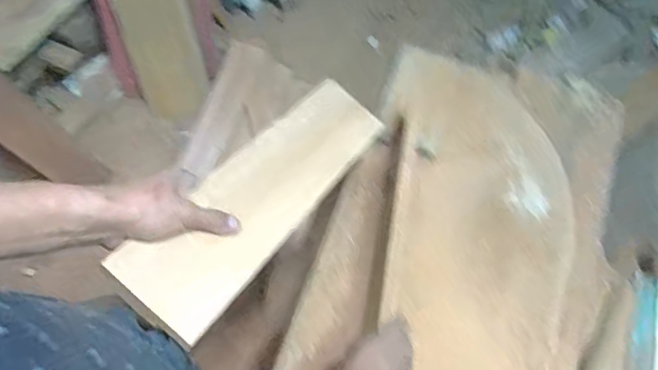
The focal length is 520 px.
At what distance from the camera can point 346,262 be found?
2.674ft

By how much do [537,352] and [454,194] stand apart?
27.0 cm

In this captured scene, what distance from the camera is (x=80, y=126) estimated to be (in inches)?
62.77

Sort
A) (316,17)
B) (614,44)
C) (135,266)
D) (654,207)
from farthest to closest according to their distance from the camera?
(316,17) > (614,44) > (654,207) > (135,266)

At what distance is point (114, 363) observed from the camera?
0.35 metres

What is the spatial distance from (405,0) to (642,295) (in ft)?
4.04

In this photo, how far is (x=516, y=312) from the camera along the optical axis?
79.2 centimetres

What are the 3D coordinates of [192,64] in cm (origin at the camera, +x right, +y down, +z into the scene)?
(-44.6, -39.4, 171.2)

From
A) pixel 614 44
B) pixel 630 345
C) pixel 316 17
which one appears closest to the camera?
pixel 630 345

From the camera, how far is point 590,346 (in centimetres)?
85.7

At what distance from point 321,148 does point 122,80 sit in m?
1.18

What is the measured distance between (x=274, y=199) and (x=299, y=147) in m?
0.10

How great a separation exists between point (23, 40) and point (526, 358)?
1.34 m

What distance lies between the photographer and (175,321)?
1.518 ft

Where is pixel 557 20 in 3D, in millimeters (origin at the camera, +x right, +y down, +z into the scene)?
(718, -516, 1638)

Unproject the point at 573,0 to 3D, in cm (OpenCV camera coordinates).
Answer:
(77.7, -58.5, 165.7)

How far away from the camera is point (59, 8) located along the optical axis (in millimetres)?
1367

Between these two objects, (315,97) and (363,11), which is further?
(363,11)

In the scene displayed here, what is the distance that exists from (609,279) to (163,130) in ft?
4.55

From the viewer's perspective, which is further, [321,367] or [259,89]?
[259,89]

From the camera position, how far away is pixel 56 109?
5.032 ft

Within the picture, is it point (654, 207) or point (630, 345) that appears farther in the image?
point (654, 207)

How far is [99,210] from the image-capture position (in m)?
0.45
